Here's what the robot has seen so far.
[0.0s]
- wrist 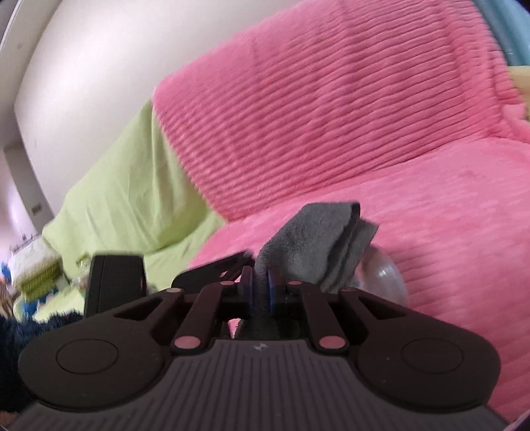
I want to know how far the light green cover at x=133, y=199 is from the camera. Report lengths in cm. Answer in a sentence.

It's about 77.5 centimetres away.

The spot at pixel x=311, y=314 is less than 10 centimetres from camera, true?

yes

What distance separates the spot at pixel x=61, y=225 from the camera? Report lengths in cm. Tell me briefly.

111.1 centimetres or so.

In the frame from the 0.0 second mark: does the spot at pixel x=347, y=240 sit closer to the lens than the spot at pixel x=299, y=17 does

yes

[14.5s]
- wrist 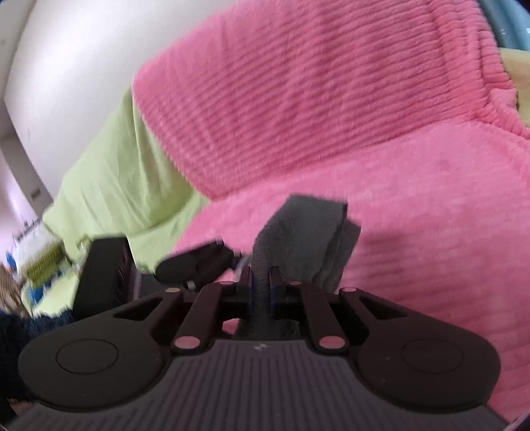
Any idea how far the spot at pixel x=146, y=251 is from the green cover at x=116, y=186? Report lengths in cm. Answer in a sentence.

The distance is about 29.2 centimetres.

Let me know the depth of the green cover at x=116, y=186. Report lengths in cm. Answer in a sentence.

The camera is 81.7 centimetres from the green cover at x=116, y=186.

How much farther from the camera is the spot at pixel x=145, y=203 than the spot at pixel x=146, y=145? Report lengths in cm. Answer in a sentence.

The spot at pixel x=145, y=203 is 13.4 centimetres farther back.

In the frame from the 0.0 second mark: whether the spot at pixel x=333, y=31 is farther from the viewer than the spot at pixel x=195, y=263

no

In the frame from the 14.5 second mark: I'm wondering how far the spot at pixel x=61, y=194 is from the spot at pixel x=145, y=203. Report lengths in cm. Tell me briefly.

Estimated: 77.8 centimetres.

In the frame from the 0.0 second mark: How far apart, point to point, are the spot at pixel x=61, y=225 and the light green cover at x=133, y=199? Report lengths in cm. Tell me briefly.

Best guess: 81.1 centimetres.

